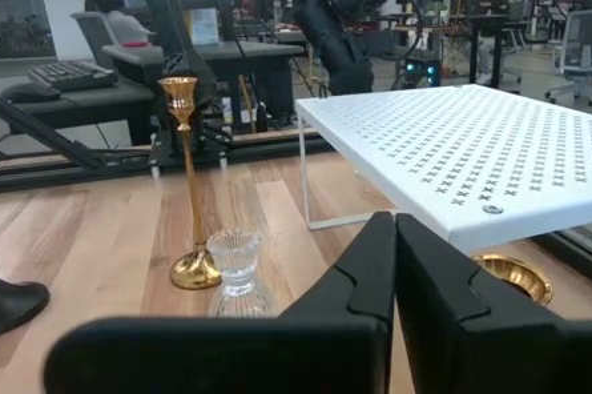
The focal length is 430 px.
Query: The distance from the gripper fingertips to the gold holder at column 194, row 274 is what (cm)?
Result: 35.6
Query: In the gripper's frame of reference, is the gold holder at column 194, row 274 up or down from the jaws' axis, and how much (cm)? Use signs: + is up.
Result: -19.4
